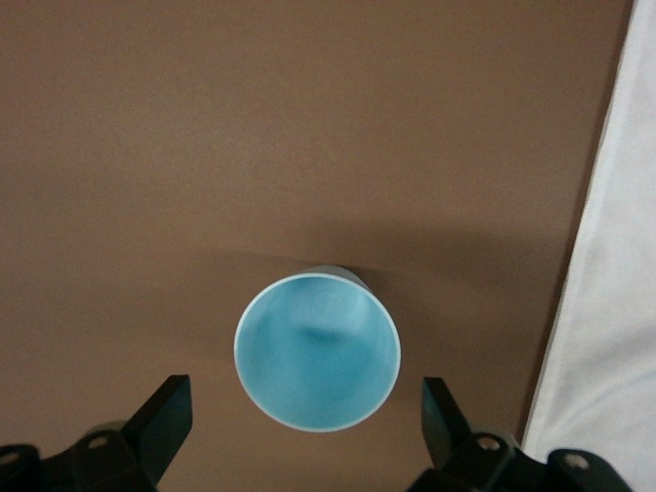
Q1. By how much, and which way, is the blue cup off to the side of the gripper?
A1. Right: 0.2 cm

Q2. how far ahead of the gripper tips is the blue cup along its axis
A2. Approx. 9.1 cm

